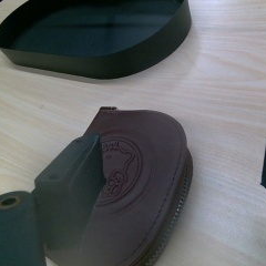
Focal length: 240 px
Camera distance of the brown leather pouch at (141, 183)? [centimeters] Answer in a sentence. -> The depth is 14.0 cm.
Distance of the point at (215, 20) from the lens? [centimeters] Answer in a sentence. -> The camera is 25.1 cm from the point at (215, 20).
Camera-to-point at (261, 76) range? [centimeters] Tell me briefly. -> 18.7 cm or so.
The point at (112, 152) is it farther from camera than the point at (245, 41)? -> nope
